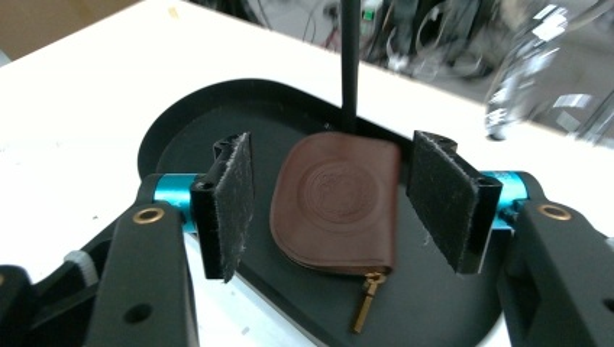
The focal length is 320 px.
depth reading for the spot at pixel (35, 96) (centimetres):
37.4
the spot at pixel (488, 142) ↔ the spot at pixel (514, 288) distance (centimetres):
23.5
straight-line distance the spot at pixel (170, 182) to the spot at pixel (411, 272) (centimetres):
17.3
